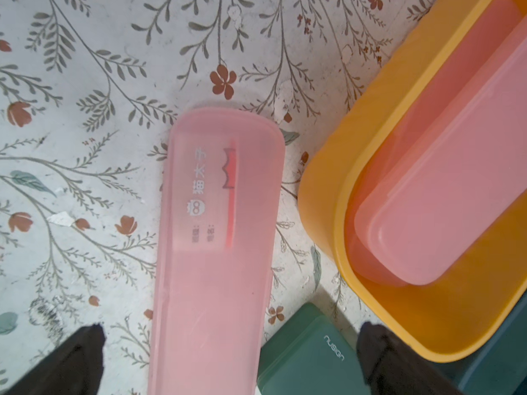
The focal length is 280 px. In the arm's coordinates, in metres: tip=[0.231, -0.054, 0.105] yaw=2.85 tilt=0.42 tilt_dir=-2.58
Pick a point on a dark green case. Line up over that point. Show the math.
Dark green case: at (309, 372)
Going straight down, the gripper lands at: (202, 248)
Error right in the picture ≈ 0.072 m
Error up in the picture ≈ -0.090 m
Picture right, in the arm's axes = (cos(yaw), sin(yaw)) = (cos(2.85), sin(2.85)) = (-0.958, 0.287)
Picture up, in the arm's axes = (-sin(yaw), cos(yaw)) = (-0.287, -0.958)
Move = error right × picture right + error up × picture up = 0.072 × (-0.958, 0.287) + (-0.090) × (-0.287, -0.958) = (-0.043, 0.107) m
New position = tip + move = (0.231, -0.054) + (-0.043, 0.107) = (0.188, 0.053) m
Length of the move = √((-0.043)² + 0.107²) = 0.115 m
Lined up before moving (within 0.02 m)? 0.115 ≥ 0.02, so no
